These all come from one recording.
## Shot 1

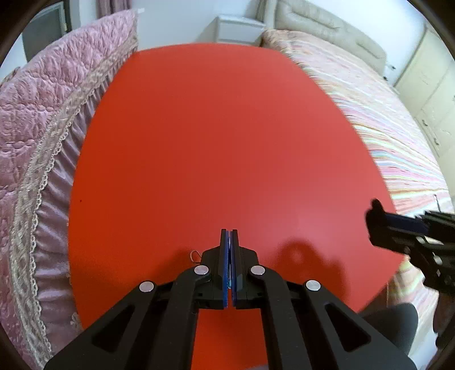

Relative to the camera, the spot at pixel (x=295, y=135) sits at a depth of 251 millimetres.
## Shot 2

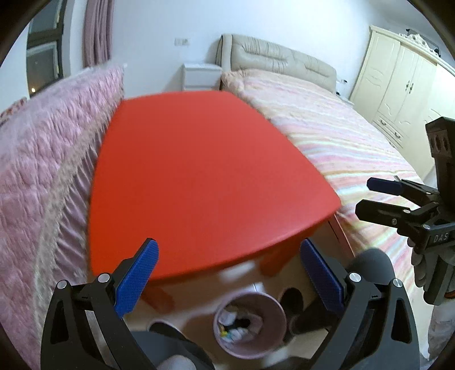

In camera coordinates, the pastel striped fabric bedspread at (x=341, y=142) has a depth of 751 millimetres.
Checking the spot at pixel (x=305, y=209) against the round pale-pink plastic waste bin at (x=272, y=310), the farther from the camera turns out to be the round pale-pink plastic waste bin at (x=272, y=310).
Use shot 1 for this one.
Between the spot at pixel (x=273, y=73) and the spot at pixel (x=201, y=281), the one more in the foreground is the spot at pixel (x=201, y=281).
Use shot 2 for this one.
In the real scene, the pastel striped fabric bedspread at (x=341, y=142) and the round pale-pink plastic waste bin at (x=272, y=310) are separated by 831 millimetres, point to point.
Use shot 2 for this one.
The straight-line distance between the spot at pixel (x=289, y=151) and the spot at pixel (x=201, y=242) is 349 millimetres.
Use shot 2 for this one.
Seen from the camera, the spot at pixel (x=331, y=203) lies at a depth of 349 millimetres.
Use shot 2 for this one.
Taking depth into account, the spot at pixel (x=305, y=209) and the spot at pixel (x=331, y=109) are 1435 millimetres apart.
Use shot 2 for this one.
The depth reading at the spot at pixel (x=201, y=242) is 249 millimetres.
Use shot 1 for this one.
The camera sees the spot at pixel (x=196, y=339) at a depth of 121 millimetres.
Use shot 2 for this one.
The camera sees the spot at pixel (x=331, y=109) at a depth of 1250 millimetres.
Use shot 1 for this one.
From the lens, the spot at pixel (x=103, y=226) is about 154 millimetres away.
